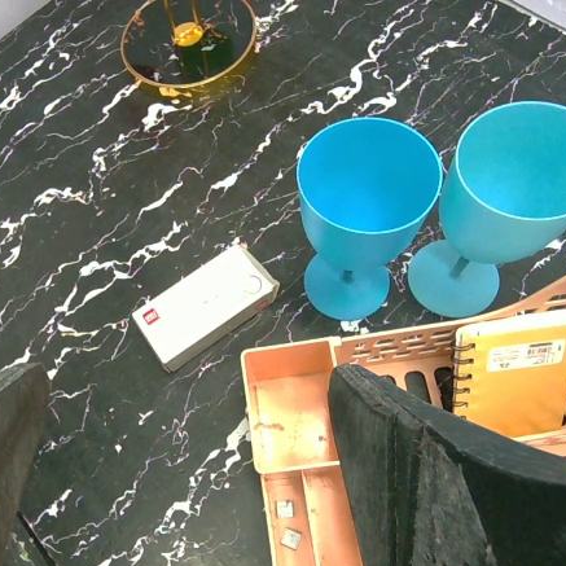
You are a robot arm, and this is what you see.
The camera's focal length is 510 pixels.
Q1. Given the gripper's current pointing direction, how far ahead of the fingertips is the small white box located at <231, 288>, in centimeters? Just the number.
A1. 21.1

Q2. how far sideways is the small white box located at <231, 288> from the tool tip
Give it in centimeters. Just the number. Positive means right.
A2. 2.9

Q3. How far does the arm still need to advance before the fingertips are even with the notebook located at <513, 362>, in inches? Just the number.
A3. 4.3

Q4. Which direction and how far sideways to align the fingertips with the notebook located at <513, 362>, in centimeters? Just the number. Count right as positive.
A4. 21.6

